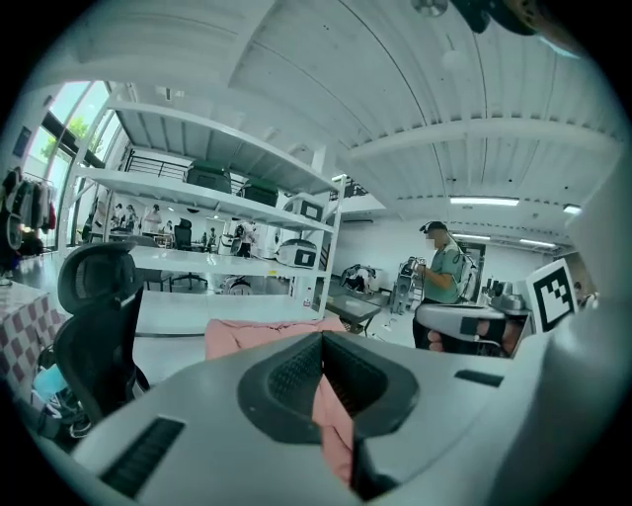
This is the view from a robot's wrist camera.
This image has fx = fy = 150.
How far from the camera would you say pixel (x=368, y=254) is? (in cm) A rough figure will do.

Approximately 459 centimetres.

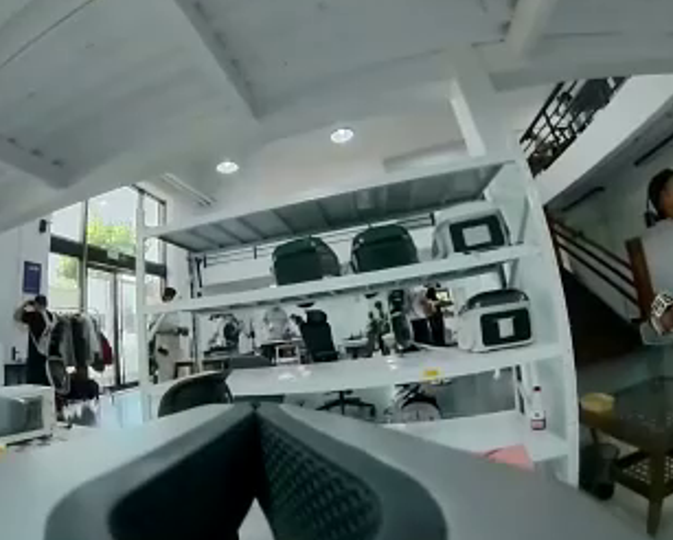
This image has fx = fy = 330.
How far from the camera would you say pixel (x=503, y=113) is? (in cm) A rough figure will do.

Approximately 185 centimetres.

